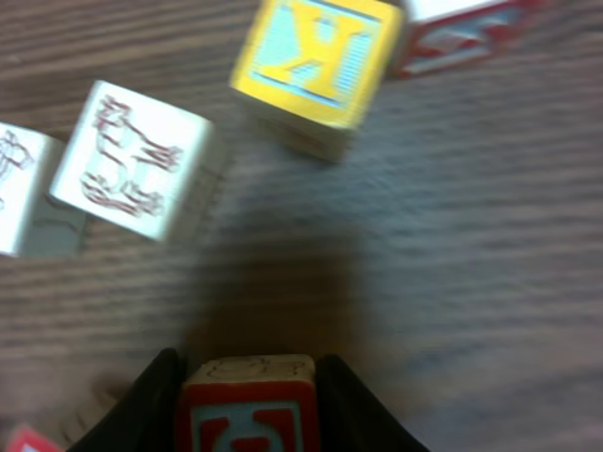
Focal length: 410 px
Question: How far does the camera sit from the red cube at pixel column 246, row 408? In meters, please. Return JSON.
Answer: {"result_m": 0.073}

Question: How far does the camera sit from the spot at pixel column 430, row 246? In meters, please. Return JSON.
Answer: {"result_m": 0.117}

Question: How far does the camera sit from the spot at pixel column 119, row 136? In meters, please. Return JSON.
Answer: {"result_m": 0.090}

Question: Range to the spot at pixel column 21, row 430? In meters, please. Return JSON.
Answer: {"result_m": 0.085}

